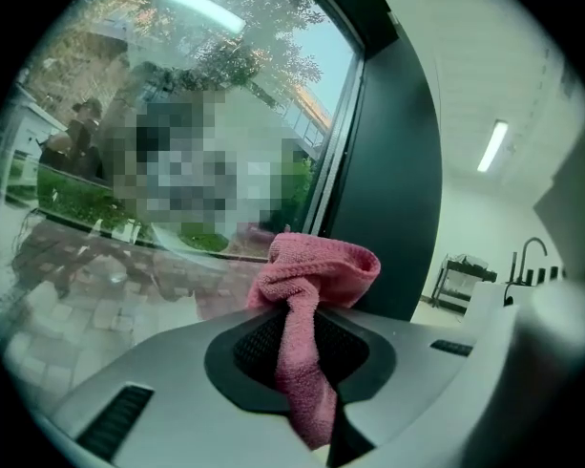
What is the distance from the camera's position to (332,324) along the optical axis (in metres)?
0.07

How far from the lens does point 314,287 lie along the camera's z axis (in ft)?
0.32

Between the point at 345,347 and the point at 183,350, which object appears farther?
the point at 345,347

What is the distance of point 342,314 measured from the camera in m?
0.08

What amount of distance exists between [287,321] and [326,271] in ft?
0.15

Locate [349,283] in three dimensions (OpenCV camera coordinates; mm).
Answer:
(43, 37, 101)

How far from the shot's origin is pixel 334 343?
73mm

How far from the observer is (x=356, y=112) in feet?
0.42

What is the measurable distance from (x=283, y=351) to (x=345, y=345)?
0.04 metres

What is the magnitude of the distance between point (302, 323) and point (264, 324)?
2.7 centimetres

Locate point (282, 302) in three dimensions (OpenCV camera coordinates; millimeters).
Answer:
(-8, 48, 96)

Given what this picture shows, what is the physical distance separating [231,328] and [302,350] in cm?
5.0

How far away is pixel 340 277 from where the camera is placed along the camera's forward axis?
10.0cm

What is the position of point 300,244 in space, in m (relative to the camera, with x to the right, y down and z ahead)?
(0.006, 0.008, 0.107)

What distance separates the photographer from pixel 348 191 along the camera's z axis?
125mm

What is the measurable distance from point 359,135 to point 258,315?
18.5cm

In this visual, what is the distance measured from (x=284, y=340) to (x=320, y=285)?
1.84 inches

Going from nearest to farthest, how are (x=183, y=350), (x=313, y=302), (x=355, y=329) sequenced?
(x=183, y=350)
(x=355, y=329)
(x=313, y=302)

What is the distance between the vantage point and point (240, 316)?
80 mm

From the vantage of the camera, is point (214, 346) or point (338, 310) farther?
point (338, 310)

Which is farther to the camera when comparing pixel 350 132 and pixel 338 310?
pixel 350 132

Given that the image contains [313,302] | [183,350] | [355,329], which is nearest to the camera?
[183,350]

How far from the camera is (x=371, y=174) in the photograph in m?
0.12
